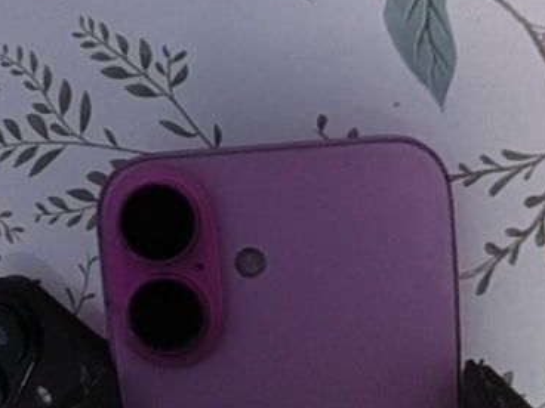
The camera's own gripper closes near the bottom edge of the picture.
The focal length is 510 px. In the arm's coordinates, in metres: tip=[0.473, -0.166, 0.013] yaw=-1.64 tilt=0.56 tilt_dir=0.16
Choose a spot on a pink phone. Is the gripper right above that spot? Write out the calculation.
Pink phone: pixel (282, 283)
Spot straight below the gripper: (290, 396)
Offset right in the image: about -0.001 m
Offset up in the image: about 0.025 m
Image right, in the arm's axes = (cos(yaw), sin(yaw)) = (cos(-1.64), sin(-1.64)) = (-0.069, -0.998)
Image up, in the arm's axes = (-sin(yaw), cos(yaw)) = (0.998, -0.069)
Move = offset right * image right + offset up * image up = -0.001 * (-0.069, -0.998) + 0.025 * (0.998, -0.069) = (0.025, -0.001) m
Goal = tip + move = (0.473, -0.166) + (0.025, -0.001) = (0.498, -0.167) m
Length of the move = sqrt(0.025^2 + (-0.001)^2) = 0.025 m
Lined up (within 0.02 m)? 0.025 >= 0.02, so no
